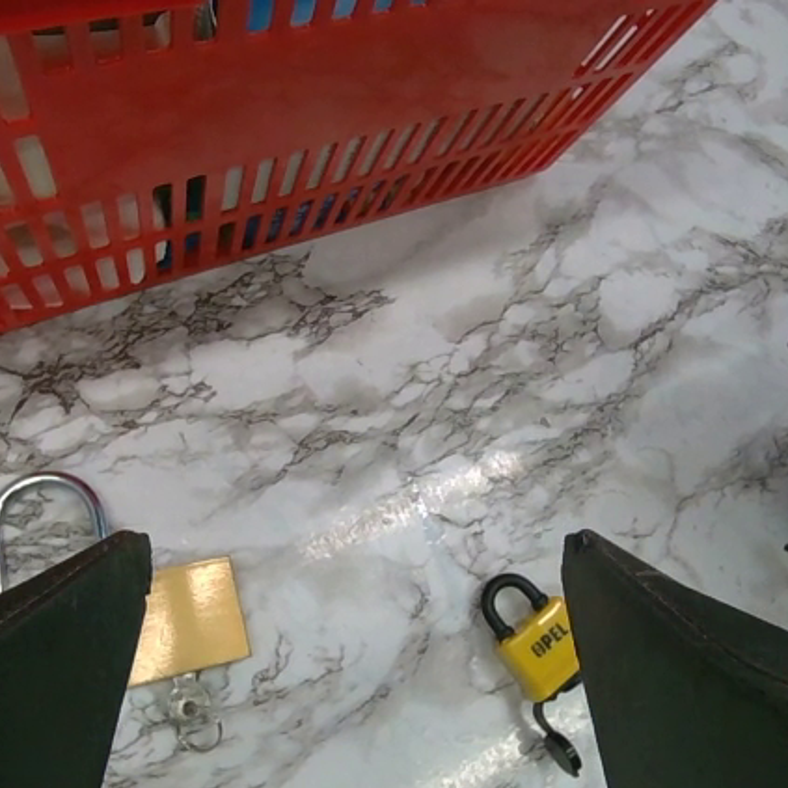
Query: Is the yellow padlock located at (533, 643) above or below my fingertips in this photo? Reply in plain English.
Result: The yellow padlock located at (533, 643) appears below the fingertips in the photo.
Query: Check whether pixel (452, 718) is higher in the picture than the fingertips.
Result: No.
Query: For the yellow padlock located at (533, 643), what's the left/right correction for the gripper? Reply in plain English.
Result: 8.3 centimeters right to line up with the yellow padlock located at (533, 643).
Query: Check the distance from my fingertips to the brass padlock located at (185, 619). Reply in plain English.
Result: Distance is 22.1 centimeters.
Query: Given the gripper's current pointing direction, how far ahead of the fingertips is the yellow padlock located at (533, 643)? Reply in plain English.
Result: Something like 8.5 centimeters.
